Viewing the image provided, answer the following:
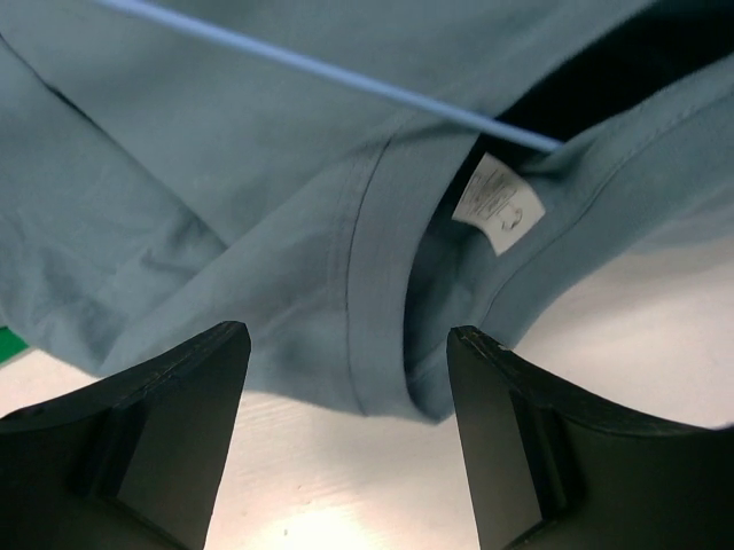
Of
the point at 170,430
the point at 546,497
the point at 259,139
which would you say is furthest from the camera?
the point at 259,139

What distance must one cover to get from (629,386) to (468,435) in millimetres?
181

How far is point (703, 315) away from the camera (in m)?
0.258

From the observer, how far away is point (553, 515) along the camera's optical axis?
2.74 inches

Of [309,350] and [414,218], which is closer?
[414,218]

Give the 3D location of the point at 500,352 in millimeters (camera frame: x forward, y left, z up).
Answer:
(112, -34, -18)

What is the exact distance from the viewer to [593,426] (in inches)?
2.51

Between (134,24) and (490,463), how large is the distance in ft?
0.807

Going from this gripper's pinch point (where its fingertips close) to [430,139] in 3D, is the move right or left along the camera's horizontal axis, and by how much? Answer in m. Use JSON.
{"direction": "right", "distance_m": 0.027}

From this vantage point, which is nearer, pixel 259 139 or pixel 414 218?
pixel 414 218

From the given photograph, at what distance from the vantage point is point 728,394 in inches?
10.06

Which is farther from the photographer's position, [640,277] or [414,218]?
[640,277]

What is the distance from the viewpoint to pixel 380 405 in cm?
18.1

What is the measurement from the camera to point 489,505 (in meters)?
0.104

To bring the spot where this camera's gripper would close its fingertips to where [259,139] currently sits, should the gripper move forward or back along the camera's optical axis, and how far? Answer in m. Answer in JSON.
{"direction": "forward", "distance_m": 0.055}

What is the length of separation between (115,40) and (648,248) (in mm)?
307

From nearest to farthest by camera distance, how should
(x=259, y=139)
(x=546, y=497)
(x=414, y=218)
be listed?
(x=546, y=497)
(x=414, y=218)
(x=259, y=139)

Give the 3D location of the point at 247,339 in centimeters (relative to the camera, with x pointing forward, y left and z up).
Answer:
(15.1, 3.9, -1.9)

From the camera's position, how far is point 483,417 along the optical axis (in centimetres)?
10.9

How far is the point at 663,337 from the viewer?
25.7 centimetres

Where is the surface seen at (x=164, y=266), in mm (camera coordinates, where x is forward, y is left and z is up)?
(213, 94, 7)

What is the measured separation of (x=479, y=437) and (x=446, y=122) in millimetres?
91

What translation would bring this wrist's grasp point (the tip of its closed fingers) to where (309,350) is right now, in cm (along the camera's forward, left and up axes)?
(2.9, 1.6, -1.0)

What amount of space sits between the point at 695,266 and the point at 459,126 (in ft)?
0.692

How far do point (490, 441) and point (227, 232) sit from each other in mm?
156

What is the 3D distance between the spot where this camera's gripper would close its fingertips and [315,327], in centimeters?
2.7

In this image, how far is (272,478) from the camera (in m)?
0.248
